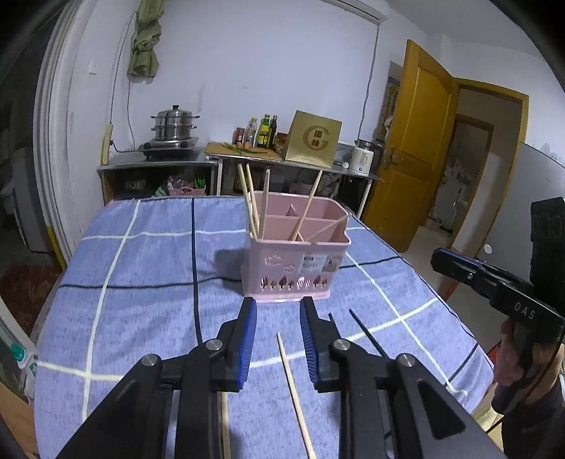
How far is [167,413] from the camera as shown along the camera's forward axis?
0.143 feet

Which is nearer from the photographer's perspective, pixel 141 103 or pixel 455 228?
pixel 141 103

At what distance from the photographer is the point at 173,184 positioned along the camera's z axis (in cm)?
111.4

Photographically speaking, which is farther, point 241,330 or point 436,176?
point 436,176

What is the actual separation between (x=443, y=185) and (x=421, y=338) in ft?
12.328

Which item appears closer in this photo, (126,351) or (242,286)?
(126,351)

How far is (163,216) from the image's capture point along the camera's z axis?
46.9 centimetres

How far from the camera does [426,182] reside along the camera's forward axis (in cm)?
161.7

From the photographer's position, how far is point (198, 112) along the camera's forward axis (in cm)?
125.0

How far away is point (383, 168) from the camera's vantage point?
4.614ft

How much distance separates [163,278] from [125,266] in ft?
0.284

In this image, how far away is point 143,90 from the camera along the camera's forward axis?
39.73 inches

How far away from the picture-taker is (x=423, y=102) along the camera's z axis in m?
1.135

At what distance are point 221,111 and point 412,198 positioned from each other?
1735 mm

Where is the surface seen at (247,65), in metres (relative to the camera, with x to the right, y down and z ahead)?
(-0.232, -1.296, 1.128)

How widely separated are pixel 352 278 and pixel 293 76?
5.130ft

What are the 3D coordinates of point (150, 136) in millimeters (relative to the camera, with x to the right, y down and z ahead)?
(-951, -813, 1227)
